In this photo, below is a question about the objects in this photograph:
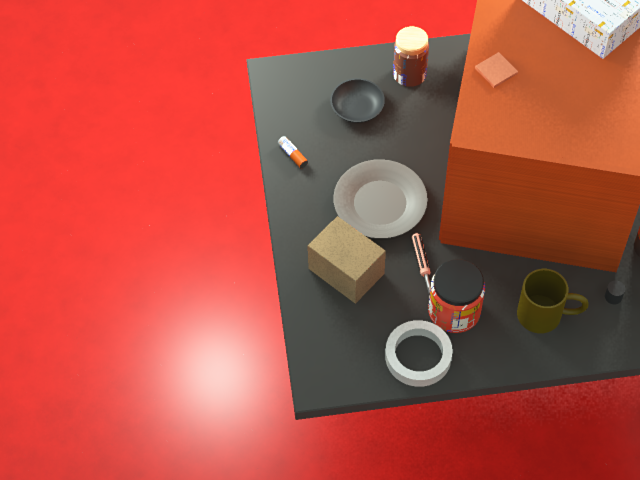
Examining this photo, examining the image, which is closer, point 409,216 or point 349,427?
point 409,216

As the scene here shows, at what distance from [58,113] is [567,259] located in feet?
4.694

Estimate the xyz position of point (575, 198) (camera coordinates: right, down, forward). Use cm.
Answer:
(39.1, -6.3, 210.1)

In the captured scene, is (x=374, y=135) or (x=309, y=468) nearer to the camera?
(x=374, y=135)

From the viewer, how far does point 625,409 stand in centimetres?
279.8

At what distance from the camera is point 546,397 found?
9.232ft

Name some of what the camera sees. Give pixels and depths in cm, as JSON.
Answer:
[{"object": "tile", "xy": [496, 70], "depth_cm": 211.7}]

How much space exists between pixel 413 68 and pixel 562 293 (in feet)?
1.645

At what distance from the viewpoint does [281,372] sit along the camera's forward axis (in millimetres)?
2852

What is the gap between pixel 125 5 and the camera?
132.82 inches

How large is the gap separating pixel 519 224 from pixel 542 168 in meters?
0.164

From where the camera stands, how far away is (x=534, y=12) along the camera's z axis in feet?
7.164

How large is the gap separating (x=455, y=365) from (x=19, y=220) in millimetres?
1270

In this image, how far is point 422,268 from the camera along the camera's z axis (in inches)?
88.50

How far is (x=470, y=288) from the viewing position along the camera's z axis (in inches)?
83.78

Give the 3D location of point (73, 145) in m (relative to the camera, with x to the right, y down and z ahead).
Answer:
(-0.567, -0.217, 3.158)

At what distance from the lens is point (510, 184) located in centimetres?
210.4

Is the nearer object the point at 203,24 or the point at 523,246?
the point at 523,246
